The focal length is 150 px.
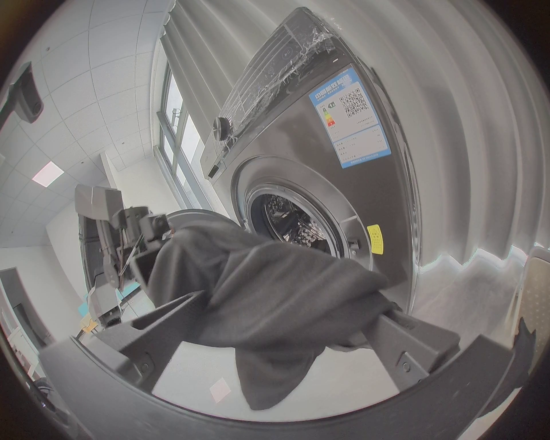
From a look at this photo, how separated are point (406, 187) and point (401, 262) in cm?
12.3

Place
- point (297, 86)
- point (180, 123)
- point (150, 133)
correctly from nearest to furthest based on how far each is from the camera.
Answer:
1. point (297, 86)
2. point (180, 123)
3. point (150, 133)

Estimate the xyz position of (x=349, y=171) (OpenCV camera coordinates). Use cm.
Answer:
(10.1, -6.4, 18.3)

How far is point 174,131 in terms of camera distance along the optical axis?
6.994 ft

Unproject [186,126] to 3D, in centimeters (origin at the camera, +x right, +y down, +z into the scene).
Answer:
(-131.4, -139.4, 179.3)

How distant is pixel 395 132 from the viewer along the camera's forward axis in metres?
0.124

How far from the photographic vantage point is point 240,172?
1.241ft

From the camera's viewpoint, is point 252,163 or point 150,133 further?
point 150,133

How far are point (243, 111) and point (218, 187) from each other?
13.40 inches

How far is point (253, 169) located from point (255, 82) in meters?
0.184

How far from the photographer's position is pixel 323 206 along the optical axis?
0.256 meters

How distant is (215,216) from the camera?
50.4 cm

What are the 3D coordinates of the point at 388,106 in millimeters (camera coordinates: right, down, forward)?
(128, -127, 116)

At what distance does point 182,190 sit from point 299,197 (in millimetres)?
3596

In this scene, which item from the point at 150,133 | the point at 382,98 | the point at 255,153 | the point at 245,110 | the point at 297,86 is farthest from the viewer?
the point at 150,133

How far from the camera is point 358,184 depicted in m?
0.183

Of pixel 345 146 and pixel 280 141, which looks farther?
pixel 280 141

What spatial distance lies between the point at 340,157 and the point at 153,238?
26.3 cm

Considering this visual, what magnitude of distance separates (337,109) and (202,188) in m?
2.725

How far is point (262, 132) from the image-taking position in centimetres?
24.6

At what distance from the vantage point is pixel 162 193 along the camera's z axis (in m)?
3.006

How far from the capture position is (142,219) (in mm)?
151

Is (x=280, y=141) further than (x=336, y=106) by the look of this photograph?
Yes
